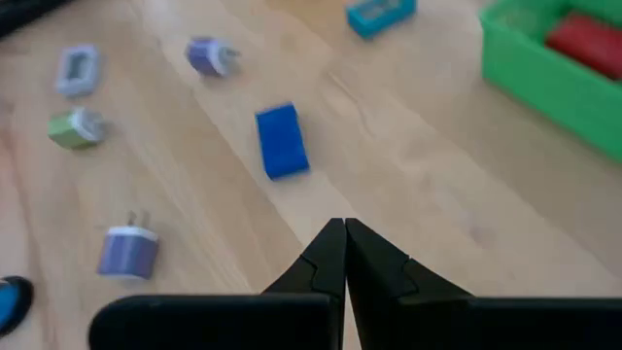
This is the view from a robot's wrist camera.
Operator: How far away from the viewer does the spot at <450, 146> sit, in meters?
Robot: Around 0.246 m.
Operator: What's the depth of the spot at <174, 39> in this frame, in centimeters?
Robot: Its depth is about 36.9 cm.
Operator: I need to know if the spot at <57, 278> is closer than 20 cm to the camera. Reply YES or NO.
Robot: NO
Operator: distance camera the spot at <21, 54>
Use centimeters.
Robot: About 41.3 cm.
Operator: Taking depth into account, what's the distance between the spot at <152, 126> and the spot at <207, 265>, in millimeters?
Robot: I'd say 161 mm.
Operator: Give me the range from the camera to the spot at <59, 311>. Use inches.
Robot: Around 9.6 in.
